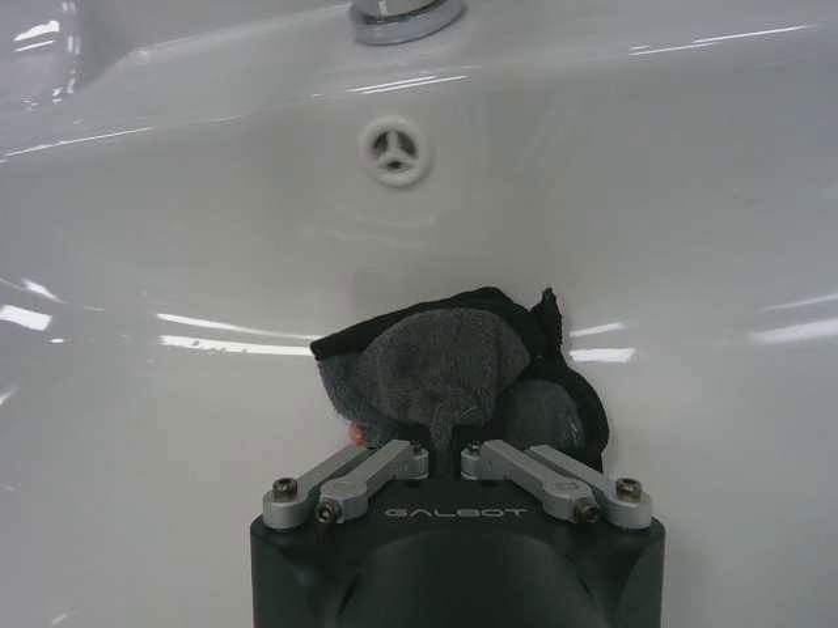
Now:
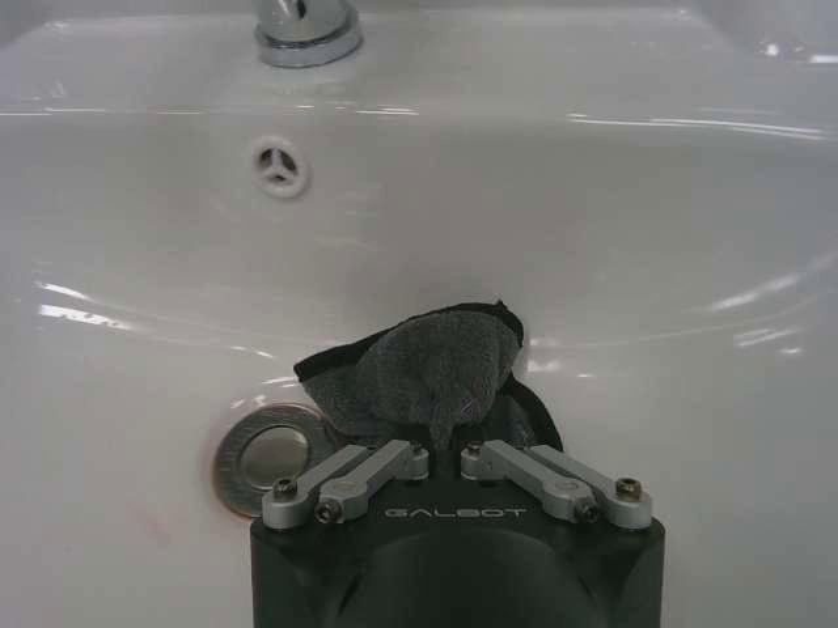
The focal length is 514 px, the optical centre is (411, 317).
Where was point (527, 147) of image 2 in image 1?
[685, 84]
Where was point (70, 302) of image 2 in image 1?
[180, 327]
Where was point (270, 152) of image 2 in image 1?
[386, 135]
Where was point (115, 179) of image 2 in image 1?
[219, 191]
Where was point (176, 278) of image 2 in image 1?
[285, 288]
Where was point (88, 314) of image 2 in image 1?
[200, 337]
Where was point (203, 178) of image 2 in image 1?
[312, 176]
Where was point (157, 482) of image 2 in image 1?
hidden
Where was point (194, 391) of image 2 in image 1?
[318, 406]
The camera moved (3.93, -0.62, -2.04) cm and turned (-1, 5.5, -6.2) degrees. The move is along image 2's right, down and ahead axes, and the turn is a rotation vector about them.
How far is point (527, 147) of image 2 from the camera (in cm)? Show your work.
In image 1: (685, 84)
Lens distortion: small
Without the rotation = (685, 84) rotated by (1, -5.5, 6.2) degrees = (649, 112)
Disparity in x = 649 − 527 = 122 px
Pixels from centre = 649 − 411 = 238 px
Depth = (focal length × move right − pixels from centre × move ahead) / disparity = (514 × 3.93 − 238 × (-2.04)) / 122 = (2020.02 − (-485.52)) / 122 = 2505.54 / 122 = 20.5 cm
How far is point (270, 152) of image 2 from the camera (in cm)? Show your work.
In image 1: (386, 135)
Lens distortion: small
Without the rotation = (386, 135) rotated by (1, -5.5, 6.2) degrees = (357, 119)
Disparity in x = 357 − 270 = 87 px
Pixels from centre = 357 − 411 = -54 px
Depth = (focal length × move right − pixels from centre × move ahead) / disparity = (514 × 3.93 − (-54) × (-2.04)) / 87 = (2020.02 − 110.16) / 87 = 1909.86 / 87 = 22.0 cm
